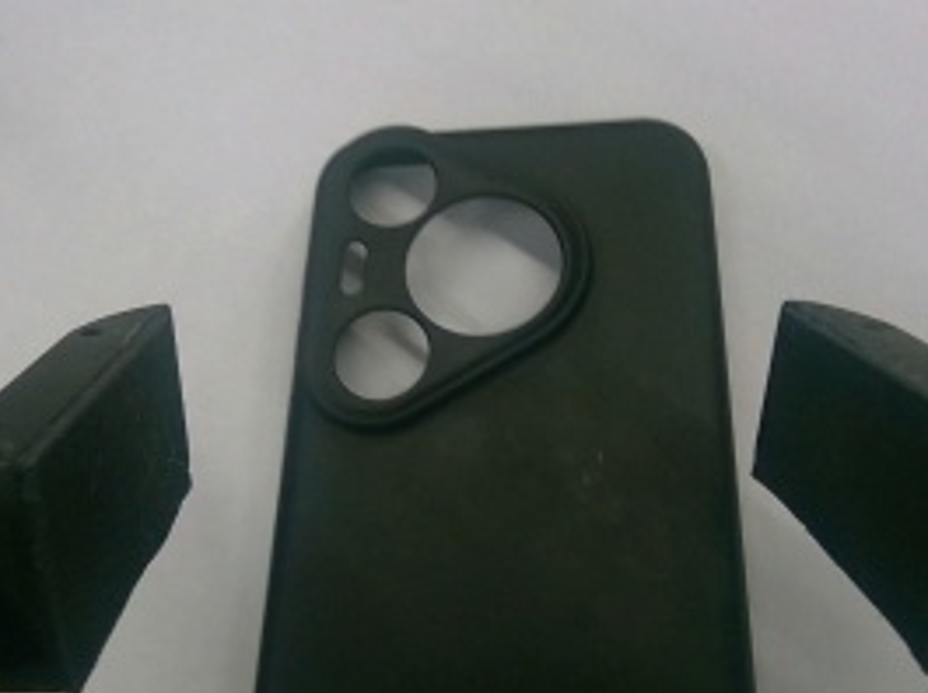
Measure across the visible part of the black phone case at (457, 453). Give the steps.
Actual size: about 7.4 cm
Edge pixels: (288, 453), (730, 453)
Size in the image = 730 - 288 = 442 px
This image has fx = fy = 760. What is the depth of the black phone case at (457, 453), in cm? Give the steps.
Depth = focal length * actual size / size in the image = 760 * 7.4 / 442 = 12.7 cm
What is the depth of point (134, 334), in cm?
9.0
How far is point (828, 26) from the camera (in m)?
0.161
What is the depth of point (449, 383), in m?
0.134
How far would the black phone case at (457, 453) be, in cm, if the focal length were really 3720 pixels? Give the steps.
Depth = focal length * actual size / size in the image = 3720 * 7.4 / 442 = 62.3 cm
